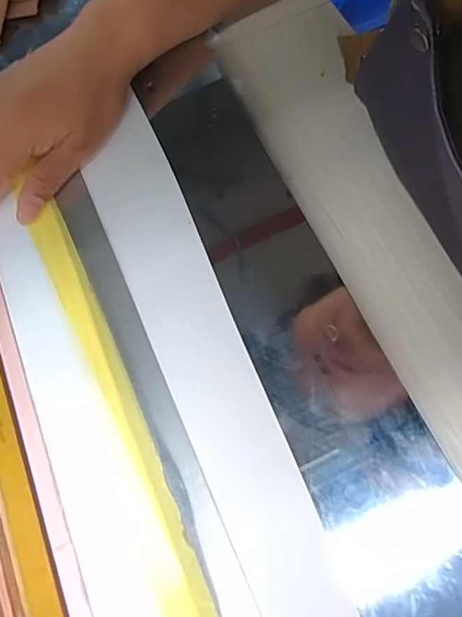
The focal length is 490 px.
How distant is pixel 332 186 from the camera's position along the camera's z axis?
12.74 inches

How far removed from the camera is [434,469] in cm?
28.5

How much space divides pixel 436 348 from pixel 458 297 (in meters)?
0.035

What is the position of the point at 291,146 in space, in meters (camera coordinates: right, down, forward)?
(0.042, -0.114, 0.324)

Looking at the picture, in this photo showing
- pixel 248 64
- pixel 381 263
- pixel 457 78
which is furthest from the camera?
pixel 248 64

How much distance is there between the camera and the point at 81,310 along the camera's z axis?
0.298 meters

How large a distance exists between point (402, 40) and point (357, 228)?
127 mm

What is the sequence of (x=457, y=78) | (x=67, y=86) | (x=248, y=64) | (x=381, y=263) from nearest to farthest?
(x=457, y=78) < (x=67, y=86) < (x=381, y=263) < (x=248, y=64)

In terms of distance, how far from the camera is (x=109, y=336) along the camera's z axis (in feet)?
0.977

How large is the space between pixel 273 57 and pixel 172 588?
342mm

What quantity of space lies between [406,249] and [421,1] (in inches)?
6.02

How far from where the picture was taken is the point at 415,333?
0.299 metres

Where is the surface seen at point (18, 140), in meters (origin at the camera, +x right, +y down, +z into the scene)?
(-0.133, -0.106, 0.281)

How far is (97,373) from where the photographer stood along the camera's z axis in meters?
0.291

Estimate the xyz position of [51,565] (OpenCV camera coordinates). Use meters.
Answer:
(-0.092, 0.124, 0.272)

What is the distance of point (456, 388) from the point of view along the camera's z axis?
29.5cm

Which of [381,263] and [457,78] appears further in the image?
[381,263]

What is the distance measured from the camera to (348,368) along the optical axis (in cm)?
54.2

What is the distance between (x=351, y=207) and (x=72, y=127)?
7.43 inches

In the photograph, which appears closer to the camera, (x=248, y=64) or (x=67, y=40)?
(x=67, y=40)

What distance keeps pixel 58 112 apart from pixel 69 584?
25.7cm

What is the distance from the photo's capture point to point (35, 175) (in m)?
0.288

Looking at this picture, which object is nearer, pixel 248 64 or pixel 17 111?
pixel 17 111
